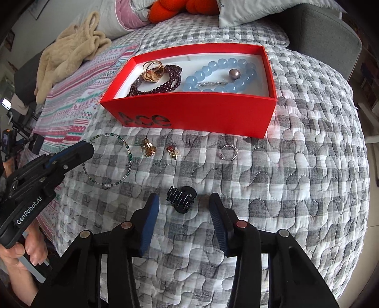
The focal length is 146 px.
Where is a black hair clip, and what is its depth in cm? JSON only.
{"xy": [181, 199], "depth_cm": 11.9}
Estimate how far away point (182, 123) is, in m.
0.150
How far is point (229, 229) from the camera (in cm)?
7.3
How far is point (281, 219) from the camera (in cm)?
10.0
